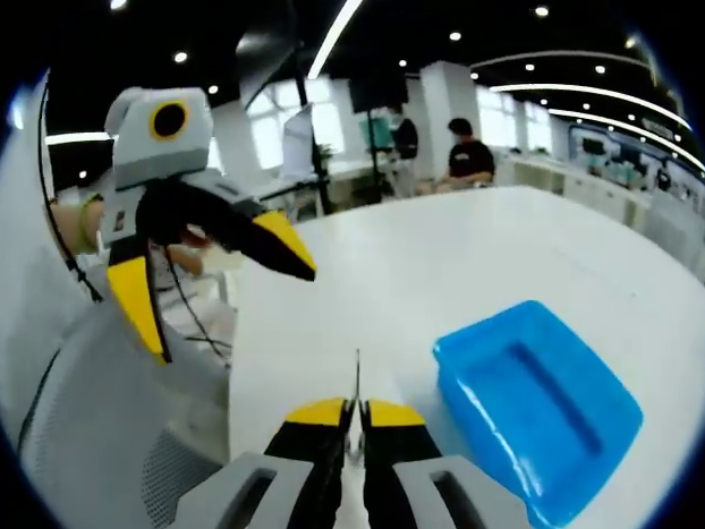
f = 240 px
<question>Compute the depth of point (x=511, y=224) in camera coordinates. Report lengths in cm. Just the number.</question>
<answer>47.7</answer>
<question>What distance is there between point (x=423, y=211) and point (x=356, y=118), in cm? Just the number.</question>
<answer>377.1</answer>
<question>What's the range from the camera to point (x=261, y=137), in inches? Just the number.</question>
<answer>129.6</answer>
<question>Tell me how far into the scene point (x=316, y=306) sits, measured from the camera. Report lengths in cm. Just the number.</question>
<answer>31.9</answer>
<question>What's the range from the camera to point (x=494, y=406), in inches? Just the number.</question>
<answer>5.8</answer>
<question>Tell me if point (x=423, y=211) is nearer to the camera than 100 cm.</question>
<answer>yes</answer>
